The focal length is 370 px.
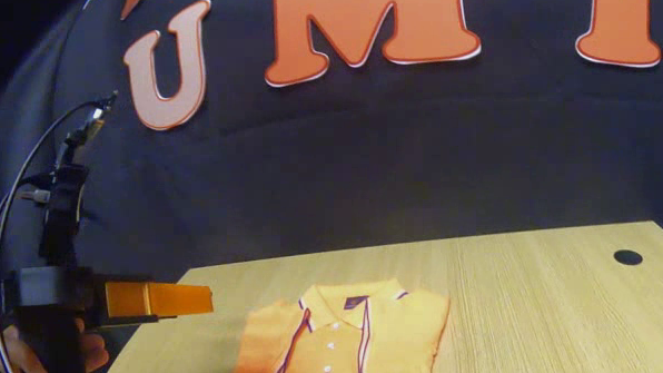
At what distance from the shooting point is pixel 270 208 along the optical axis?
0.730 meters

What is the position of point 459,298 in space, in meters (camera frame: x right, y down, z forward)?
(0.177, 0.178, 0.452)

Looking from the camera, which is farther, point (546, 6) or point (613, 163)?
point (613, 163)

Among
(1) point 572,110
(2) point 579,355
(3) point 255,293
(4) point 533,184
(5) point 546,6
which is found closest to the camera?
(2) point 579,355

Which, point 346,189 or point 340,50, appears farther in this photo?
point 346,189

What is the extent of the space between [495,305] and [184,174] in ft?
2.228

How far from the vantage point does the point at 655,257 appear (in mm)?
393

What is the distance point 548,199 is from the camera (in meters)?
0.566

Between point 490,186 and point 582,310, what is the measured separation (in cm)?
30.7

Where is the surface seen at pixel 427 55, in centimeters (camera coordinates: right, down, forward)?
(12.6, -24.0, 52.1)

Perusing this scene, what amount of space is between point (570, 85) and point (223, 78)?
0.598 metres

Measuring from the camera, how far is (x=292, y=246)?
0.757 m

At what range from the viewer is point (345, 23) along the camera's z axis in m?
0.533

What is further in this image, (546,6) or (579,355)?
(546,6)

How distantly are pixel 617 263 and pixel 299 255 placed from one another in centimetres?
61.6

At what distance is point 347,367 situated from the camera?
36.7 centimetres

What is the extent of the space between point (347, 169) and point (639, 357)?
560 mm

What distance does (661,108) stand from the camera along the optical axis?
0.413 meters

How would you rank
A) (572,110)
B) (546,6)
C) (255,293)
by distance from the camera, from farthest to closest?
(255,293) > (572,110) > (546,6)

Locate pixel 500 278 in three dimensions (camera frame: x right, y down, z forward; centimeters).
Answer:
(25.0, 15.5, 47.3)

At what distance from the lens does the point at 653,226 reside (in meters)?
0.491

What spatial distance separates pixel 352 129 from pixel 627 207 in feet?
1.805

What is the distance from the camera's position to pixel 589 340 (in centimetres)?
28.5
